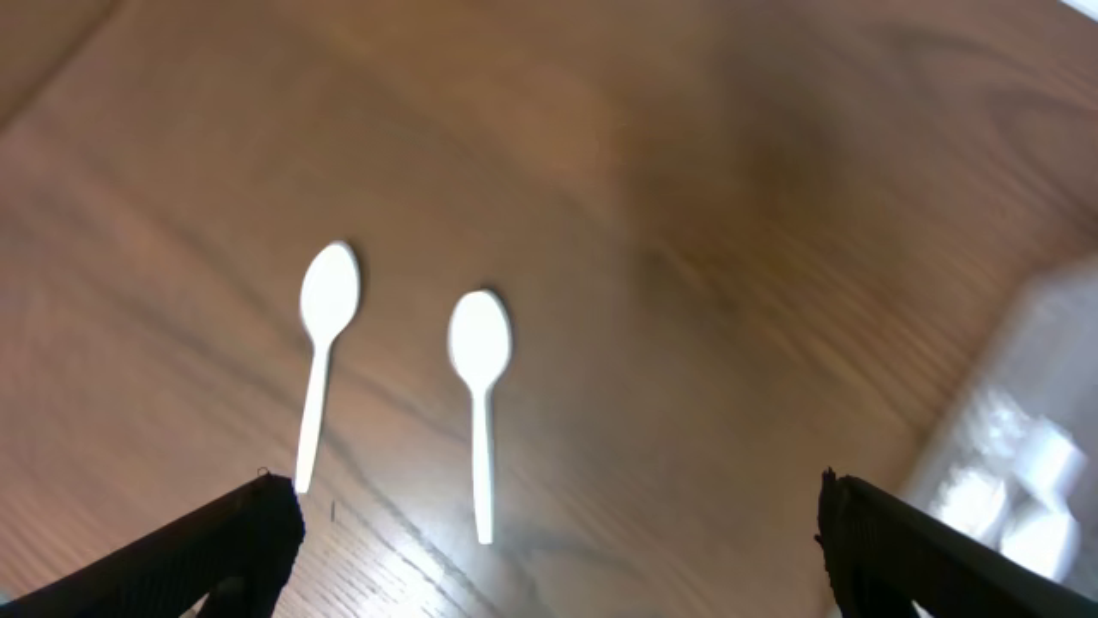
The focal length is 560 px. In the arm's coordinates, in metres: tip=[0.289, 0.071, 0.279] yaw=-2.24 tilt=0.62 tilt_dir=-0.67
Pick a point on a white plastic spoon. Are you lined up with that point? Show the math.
White plastic spoon: at (477, 325)
Going straight down, the gripper lands at: (550, 429)
Offset right in the picture ≈ -0.051 m
Offset up in the picture ≈ 0.069 m
Picture right, in the arm's axes = (cos(yaw), sin(yaw)) = (cos(-2.24), sin(-2.24)) = (-0.620, -0.784)
Picture up, in the arm's axes = (-sin(yaw), cos(yaw)) = (0.784, -0.620)
Move = offset right × picture right + offset up × picture up = -0.051 × (-0.620, -0.784) + 0.069 × (0.784, -0.620) = (0.086, -0.003) m
Goal = tip + move = (0.289, 0.071) + (0.086, -0.003) = (0.375, 0.068) m
Length of the move = √(0.086² + (-0.003)²) = 0.086 m
Lined up (within 0.02 m)? 0.086 ≥ 0.02, so no
